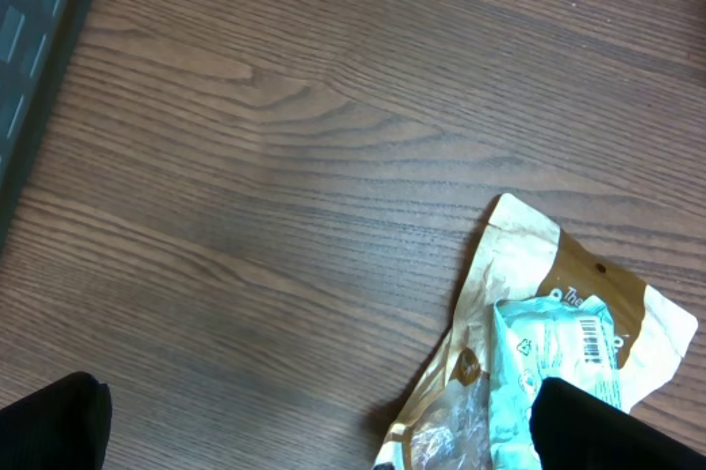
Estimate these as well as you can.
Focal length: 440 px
Would the teal packet at 552,336 remain out ahead of the end effector after it moves 220 mm forward? Format: JSON
Answer:
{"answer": false}
Is the teal packet at 552,336 rightward of where the gripper currently is? Format: JSON
Answer:
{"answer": true}
